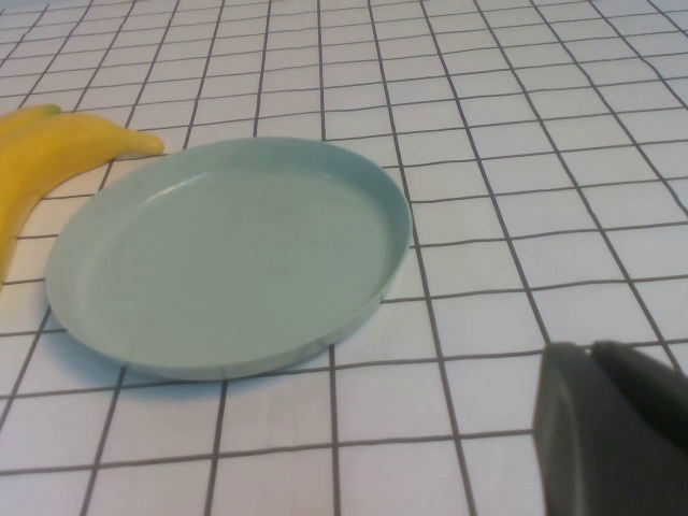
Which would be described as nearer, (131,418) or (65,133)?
(131,418)

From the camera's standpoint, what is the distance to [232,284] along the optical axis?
342mm

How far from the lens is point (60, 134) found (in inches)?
16.41

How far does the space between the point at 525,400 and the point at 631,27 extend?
1.289 feet

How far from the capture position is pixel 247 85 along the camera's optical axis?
0.515 m

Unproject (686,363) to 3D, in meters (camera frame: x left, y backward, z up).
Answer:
(-0.149, -0.284, -0.040)

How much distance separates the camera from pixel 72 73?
56.0 centimetres

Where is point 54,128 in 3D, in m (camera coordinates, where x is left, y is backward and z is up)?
(0.182, -0.417, 0.091)

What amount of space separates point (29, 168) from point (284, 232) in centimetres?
16.1

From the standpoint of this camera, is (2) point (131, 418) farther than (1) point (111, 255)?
No

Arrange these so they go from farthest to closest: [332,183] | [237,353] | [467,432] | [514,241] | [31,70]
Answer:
[31,70]
[332,183]
[514,241]
[237,353]
[467,432]

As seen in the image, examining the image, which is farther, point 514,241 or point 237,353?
point 514,241

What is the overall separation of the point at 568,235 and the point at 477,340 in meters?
0.091

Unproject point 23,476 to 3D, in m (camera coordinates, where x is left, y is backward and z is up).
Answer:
(0.131, -0.271, -0.084)

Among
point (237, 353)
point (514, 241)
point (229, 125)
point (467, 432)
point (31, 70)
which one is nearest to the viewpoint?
point (467, 432)

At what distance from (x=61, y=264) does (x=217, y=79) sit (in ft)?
0.798

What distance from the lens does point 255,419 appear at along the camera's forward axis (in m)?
0.281

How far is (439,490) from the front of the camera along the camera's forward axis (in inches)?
9.79

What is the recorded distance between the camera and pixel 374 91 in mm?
490

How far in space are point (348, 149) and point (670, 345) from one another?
0.759ft

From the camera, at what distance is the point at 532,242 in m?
0.349

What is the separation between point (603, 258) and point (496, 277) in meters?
0.056

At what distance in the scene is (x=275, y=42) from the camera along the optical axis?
57.0cm
